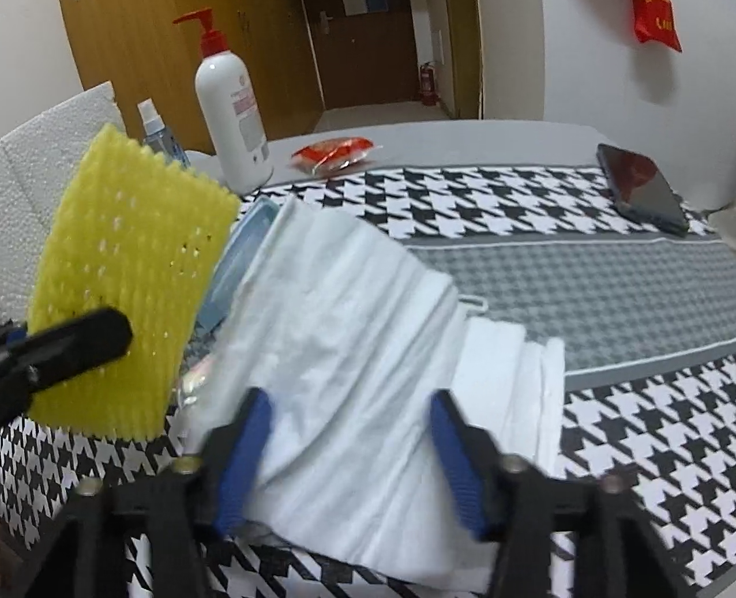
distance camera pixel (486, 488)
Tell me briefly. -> It's roughly 7cm from the lens.
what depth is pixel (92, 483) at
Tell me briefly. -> Roughly 6cm.
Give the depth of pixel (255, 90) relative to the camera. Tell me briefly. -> Pixel (255, 90) sits about 164cm away.
